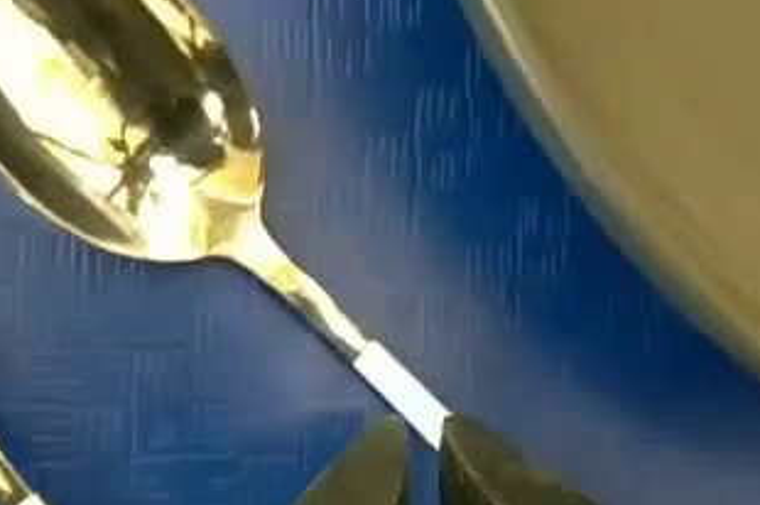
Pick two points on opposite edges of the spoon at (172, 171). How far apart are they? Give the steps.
Actual size: about 2.7 cm
Edge pixels: (93, 242), (251, 102)
Size in the image = sqrt((251 - 93)^2 + (242 - 102)^2) = 211 px
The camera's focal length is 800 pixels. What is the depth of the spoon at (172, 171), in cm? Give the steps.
Depth = focal length * actual size / size in the image = 800 * 2.7 / 211 = 10.2 cm
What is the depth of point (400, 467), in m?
0.088
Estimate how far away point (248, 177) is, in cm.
10.3
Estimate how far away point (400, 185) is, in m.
0.112
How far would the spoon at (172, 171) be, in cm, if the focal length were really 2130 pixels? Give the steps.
Depth = focal length * actual size / size in the image = 2130 * 2.7 / 211 = 27.3 cm
